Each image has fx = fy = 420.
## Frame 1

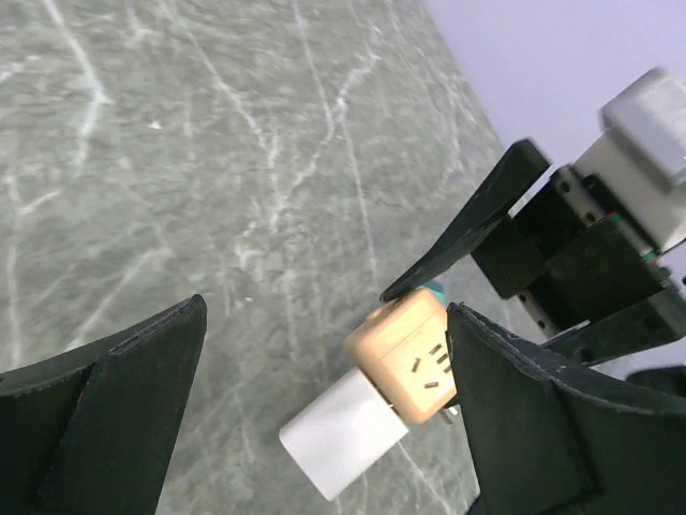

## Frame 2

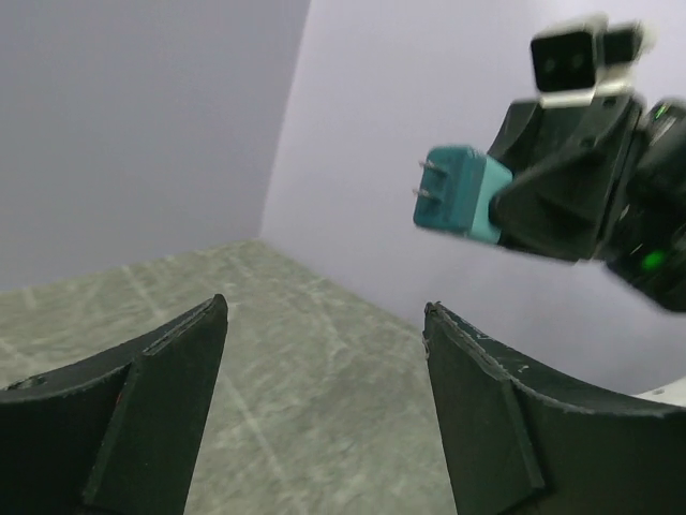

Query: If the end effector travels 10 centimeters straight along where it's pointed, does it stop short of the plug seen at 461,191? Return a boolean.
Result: False
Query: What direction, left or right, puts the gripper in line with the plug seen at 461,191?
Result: right
